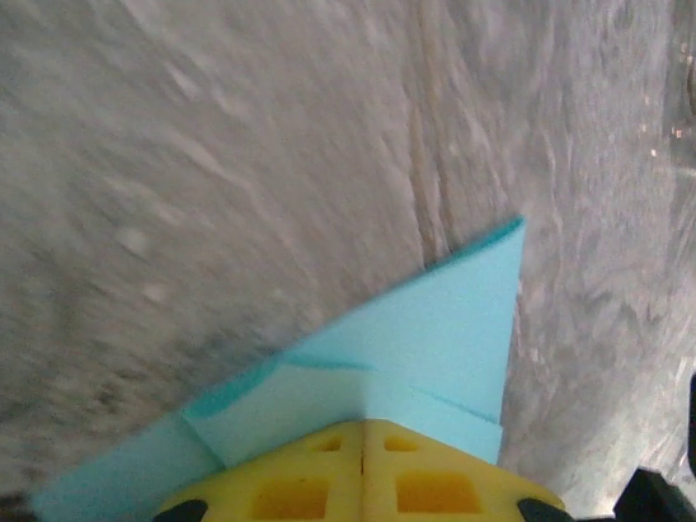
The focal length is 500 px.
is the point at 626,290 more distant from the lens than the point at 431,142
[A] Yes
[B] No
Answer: A
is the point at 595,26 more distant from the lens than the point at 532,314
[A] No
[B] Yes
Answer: A
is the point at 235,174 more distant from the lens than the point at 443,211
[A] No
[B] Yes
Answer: A
